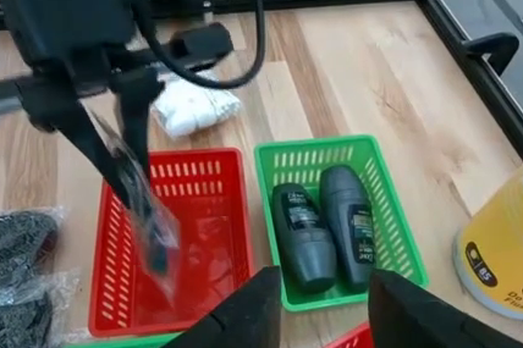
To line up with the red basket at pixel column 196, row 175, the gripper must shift left.
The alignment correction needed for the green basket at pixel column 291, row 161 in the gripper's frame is 1 centimetre left and 3 centimetres down.
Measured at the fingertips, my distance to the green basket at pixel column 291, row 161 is 27 centimetres.
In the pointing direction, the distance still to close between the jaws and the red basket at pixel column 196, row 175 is 25 centimetres.
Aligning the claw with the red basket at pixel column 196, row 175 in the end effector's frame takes 9 centimetres left and 4 centimetres down.
